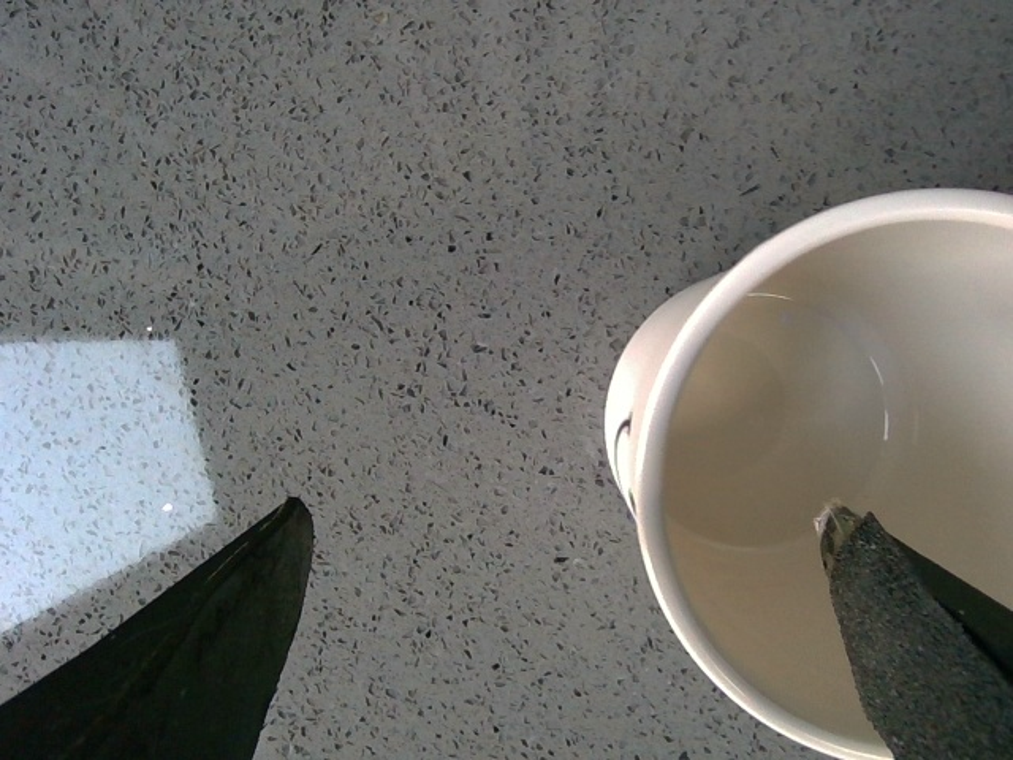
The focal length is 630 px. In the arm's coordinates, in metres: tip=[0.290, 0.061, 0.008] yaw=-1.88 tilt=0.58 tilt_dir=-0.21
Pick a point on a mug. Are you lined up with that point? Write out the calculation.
Mug: pixel (839, 368)
Where the gripper would land: (548, 477)
Gap right in the image ≈ 0.082 m
Gap up in the image ≈ 0.033 m
Image right, in the arm's axes = (cos(yaw), sin(yaw)) = (cos(-1.88), sin(-1.88)) = (-0.304, -0.953)
Image up, in the arm's axes = (-sin(yaw), cos(yaw)) = (0.953, -0.304)
Move = gap right × image right + gap up × image up = 0.082 × (-0.304, -0.953) + 0.033 × (0.953, -0.304) = (0.007, -0.088) m
Goal = tip + move = (0.290, 0.061) + (0.007, -0.088) = (0.297, -0.027) m
Distance to move = √(0.007² + (-0.088)²) = 0.088 m
Lined up (within 0.02 m)? 0.088 ≥ 0.02, so no
